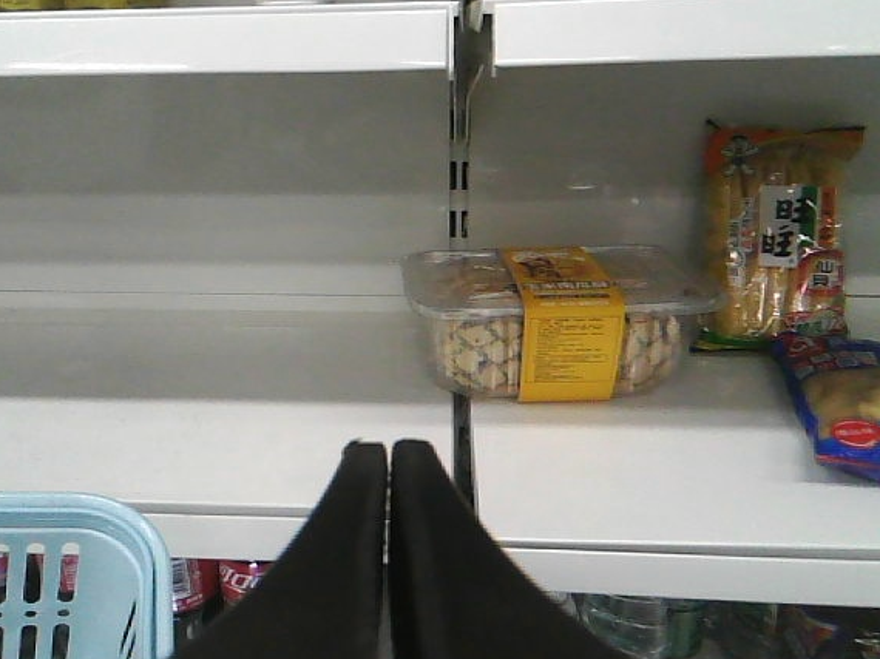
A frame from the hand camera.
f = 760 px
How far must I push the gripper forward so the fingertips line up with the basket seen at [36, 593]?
Around 21.2 cm forward.
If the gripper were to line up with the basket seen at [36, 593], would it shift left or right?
Going by the photo, left.
